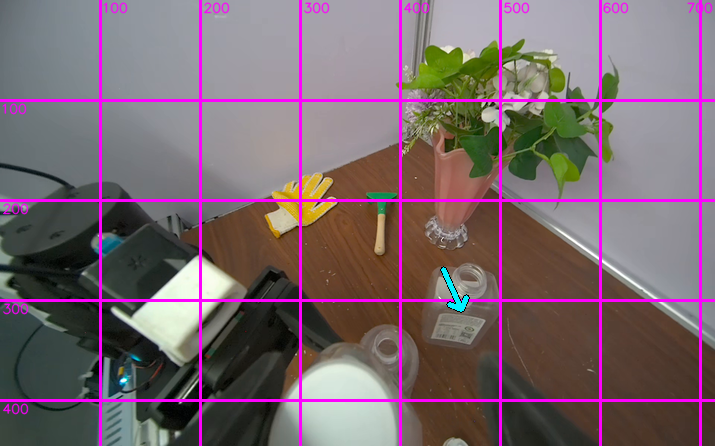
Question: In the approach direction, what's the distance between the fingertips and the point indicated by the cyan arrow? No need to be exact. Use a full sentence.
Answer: The remaining forward travel before the fingers are even with the point indicated by the cyan arrow is 18cm.

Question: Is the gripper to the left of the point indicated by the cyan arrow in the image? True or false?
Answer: True

